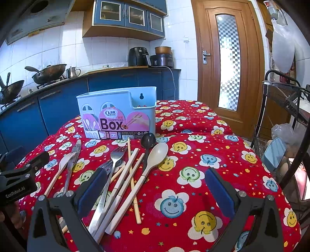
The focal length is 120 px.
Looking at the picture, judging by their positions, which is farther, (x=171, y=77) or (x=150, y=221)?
(x=171, y=77)

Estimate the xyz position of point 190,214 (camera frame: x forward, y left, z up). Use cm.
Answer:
(10.2, -3.7, -8.5)

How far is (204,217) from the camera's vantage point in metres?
0.095

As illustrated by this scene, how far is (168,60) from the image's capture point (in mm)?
1319

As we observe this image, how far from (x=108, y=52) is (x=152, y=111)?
1402 millimetres

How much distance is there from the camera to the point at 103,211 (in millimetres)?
105

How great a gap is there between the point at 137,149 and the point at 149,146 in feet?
0.088

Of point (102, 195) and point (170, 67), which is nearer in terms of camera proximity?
point (102, 195)

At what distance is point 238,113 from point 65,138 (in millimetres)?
1600

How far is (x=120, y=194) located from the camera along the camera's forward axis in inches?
4.97

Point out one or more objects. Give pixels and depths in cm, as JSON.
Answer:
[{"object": "box", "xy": [118, 114], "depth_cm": 23.6}, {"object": "chopsticks", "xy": [125, 171], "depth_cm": 16.0}]

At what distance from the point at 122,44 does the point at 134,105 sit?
4.868ft

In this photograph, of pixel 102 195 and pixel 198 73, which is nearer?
pixel 102 195

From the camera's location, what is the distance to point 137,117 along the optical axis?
0.793ft

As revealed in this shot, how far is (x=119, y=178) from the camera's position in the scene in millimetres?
161

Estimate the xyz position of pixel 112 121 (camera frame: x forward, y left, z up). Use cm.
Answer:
(24.2, 9.1, 3.0)

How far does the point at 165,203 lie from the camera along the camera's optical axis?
0.119 metres

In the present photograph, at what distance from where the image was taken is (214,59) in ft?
3.574
